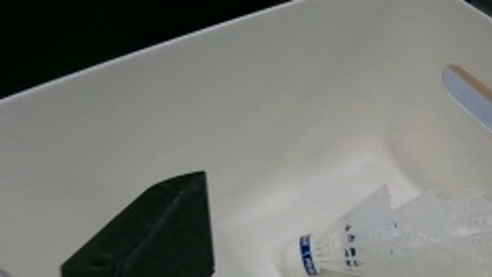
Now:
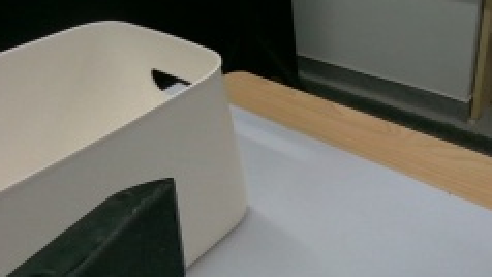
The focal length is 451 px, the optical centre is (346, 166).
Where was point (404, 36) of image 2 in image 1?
out of view
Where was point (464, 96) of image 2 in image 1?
out of view
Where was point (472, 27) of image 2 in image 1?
out of view
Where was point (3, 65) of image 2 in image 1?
[279, 23]
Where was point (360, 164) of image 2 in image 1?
out of view
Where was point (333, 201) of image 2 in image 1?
out of view
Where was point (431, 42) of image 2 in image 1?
out of view
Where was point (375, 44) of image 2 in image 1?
out of view
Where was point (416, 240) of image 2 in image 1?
out of view
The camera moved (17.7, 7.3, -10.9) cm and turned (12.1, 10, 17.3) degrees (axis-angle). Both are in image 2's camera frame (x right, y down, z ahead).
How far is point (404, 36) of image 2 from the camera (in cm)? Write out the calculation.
Match in image 1: out of view, so can't triangulate
Depth ≈ 154.2 cm
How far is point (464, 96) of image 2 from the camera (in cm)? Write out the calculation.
Match in image 1: out of view, so can't triangulate
Depth ≈ 155.4 cm
